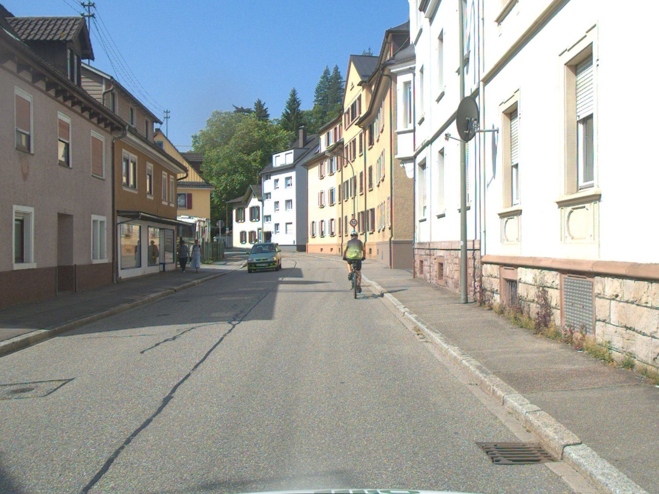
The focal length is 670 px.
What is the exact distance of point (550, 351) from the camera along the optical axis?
8.31m

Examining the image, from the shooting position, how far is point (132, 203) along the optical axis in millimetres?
26639

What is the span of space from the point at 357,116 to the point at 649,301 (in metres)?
45.3

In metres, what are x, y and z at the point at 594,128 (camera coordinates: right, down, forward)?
(3.54, -1.51, 8.85)

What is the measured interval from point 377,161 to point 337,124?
802 inches

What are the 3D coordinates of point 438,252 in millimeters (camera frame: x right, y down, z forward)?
(3247, 140, 19794)

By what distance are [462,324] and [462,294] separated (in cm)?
344

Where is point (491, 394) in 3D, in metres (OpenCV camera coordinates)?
(1.65, 1.43, 6.74)

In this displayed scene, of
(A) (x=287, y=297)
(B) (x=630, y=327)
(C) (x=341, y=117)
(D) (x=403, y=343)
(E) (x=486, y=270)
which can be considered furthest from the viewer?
(C) (x=341, y=117)

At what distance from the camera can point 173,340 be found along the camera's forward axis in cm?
1074

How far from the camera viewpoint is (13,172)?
15.4 m

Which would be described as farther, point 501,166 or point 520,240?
point 501,166

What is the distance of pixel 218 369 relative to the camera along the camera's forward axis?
26.7ft

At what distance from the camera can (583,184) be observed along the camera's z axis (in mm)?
8928

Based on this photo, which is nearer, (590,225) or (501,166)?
(590,225)

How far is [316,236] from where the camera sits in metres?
69.9

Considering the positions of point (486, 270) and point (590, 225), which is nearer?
point (590, 225)

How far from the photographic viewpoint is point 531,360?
25.6ft

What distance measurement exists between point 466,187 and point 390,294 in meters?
3.44

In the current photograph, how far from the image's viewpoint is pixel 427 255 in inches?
859

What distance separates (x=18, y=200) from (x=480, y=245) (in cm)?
1076

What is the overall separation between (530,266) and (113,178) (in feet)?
56.3

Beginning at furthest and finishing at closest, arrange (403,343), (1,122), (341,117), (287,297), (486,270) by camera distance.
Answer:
(341,117)
(287,297)
(1,122)
(486,270)
(403,343)
